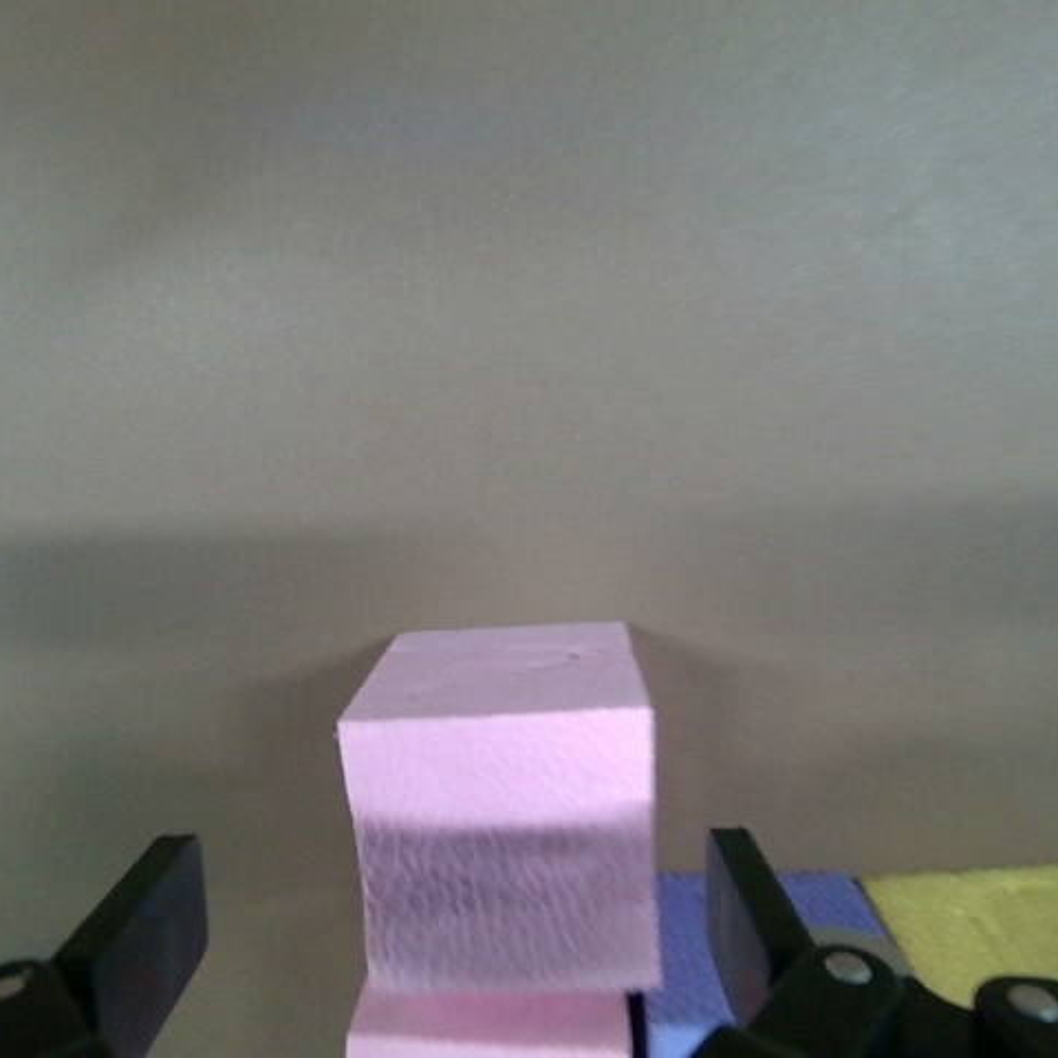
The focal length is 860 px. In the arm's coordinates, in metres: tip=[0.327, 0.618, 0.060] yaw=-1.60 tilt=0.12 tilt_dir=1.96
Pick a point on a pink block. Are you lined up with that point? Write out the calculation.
Pink block: at (499, 829)
Spot straight below the gripper: (463, 826)
Gap right in the image ≈ 0.007 m
Gap up in the image ≈ 0.000 m
Image right, in the arm's axes = (cos(yaw), sin(yaw)) = (cos(-1.60), sin(-1.60)) = (-0.029, -1.000)
Image up, in the arm's axes = (-sin(yaw), cos(yaw)) = (1.000, -0.029)
Move = gap right × image right + gap up × image up = 0.007 × (-0.029, -1.000) + 0.000 × (1.000, -0.029) = (0.000, -0.007) m
Goal = tip + move = (0.327, 0.618) + (0.000, -0.007) = (0.327, 0.611) m
Distance to move = √(0.000² + (-0.007)²) = 0.007 m
Lined up (within 0.02 m)? 0.007 < 0.02, so yes
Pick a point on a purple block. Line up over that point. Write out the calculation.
Purple block: at (673, 913)
Spot straight below the gripper: (463, 826)
Gap right in the image ≈ 0.045 m
Gap up in the image ≈ -0.041 m
Image right, in the arm's axes = (cos(yaw), sin(yaw)) = (cos(-1.60), sin(-1.60)) = (-0.029, -1.000)
Image up, in the arm's axes = (-sin(yaw), cos(yaw)) = (1.000, -0.029)
Move = gap right × image right + gap up × image up = 0.045 × (-0.029, -1.000) + (-0.041) × (1.000, -0.029) = (-0.042, -0.044) m
Goal = tip + move = (0.327, 0.618) + (-0.042, -0.044) = (0.285, 0.574) m
Distance to move = √((-0.042)² + (-0.044)²) = 0.061 m
Lined up to begin with (within 0.02 m)? 0.061 ≥ 0.02, so no
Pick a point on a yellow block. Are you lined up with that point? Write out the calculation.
Yellow block: at (1037, 937)
Spot straight below the gripper: (463, 826)
Gap right in the image ≈ 0.129 m
Gap up in the image ≈ -0.040 m
Image right, in the arm's axes = (cos(yaw), sin(yaw)) = (cos(-1.60), sin(-1.60)) = (-0.029, -1.000)
Image up, in the arm's axes = (-sin(yaw), cos(yaw)) = (1.000, -0.029)
Move = gap right × image right + gap up × image up = 0.129 × (-0.029, -1.000) + (-0.040) × (1.000, -0.029) = (-0.044, -0.128) m
Goal = tip + move = (0.327, 0.618) + (-0.044, -0.128) = (0.283, 0.490) m
Distance to move = √((-0.044)² + (-0.128)²) = 0.135 m
Lined up (within 0.02 m)? 0.135 ≥ 0.02, so no
